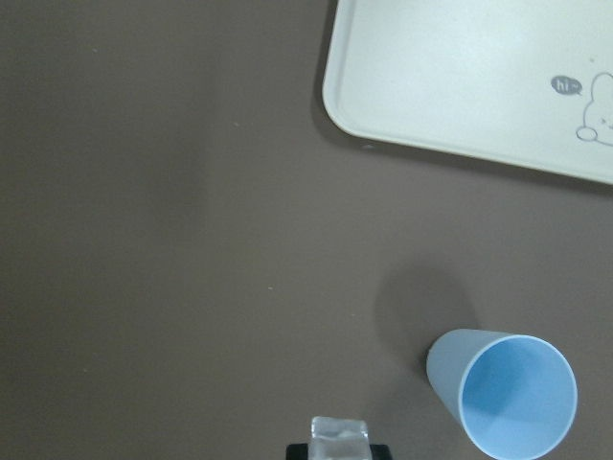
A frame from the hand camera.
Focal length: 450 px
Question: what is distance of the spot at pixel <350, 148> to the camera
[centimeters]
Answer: about 35.0 centimeters

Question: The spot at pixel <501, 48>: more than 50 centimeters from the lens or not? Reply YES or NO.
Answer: NO

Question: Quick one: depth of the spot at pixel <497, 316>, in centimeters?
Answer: about 35.7 centimeters

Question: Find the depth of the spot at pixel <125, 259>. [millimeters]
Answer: about 329 millimeters

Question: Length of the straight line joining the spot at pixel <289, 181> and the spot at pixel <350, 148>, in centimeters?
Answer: about 5.5 centimeters

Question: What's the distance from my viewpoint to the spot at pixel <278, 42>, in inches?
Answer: about 13.7 inches

